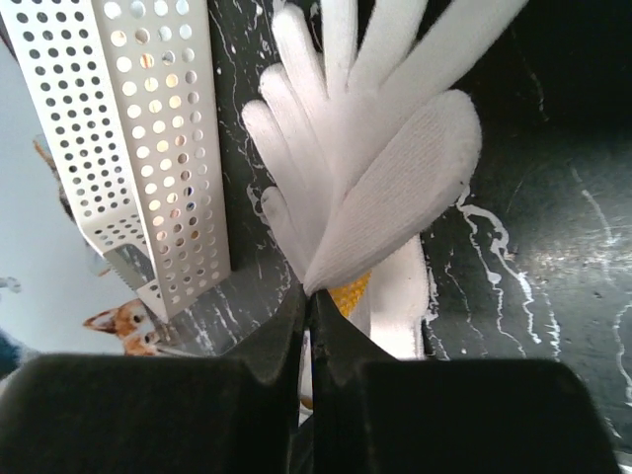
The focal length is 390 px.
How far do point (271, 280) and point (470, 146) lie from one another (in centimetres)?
27.9

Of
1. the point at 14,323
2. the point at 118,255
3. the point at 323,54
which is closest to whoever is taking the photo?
the point at 323,54

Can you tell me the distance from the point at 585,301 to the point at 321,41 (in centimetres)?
18.9

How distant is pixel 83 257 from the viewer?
0.763 m

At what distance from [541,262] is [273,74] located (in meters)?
0.189

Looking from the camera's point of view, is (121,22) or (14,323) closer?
(121,22)

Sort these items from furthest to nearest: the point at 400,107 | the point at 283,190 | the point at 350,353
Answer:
the point at 283,190 → the point at 400,107 → the point at 350,353

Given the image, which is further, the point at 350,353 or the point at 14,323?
the point at 14,323

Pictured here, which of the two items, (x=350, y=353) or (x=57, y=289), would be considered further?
(x=57, y=289)

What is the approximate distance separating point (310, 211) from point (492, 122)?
0.443 feet

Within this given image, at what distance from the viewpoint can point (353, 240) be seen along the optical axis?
0.136 m

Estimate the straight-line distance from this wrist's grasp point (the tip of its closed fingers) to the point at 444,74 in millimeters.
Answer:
106

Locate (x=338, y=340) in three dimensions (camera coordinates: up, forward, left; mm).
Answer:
(-23, 89, -5)

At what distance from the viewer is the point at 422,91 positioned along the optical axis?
171 millimetres

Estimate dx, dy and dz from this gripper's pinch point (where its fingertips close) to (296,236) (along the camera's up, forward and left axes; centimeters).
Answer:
(2.3, 14.6, 1.3)

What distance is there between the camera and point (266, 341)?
0.088 meters

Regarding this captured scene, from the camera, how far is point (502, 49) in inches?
6.20

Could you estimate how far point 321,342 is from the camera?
3.51 inches

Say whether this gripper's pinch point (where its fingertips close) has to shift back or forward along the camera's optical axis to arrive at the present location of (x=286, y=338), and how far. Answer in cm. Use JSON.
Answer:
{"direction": "back", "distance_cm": 5.9}

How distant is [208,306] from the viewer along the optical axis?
51.1 cm

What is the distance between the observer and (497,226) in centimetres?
19.0

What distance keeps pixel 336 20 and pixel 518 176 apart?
116 millimetres

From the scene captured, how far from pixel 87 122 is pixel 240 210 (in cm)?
21.9

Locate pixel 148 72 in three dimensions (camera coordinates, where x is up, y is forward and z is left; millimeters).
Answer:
(112, 255, 112)

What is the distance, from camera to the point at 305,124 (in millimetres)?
244

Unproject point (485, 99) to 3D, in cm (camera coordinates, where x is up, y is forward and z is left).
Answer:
(6.3, 17.0, -7.5)

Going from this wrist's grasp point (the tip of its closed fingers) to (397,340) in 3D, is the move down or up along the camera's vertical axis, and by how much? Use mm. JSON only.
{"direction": "down", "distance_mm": 47}
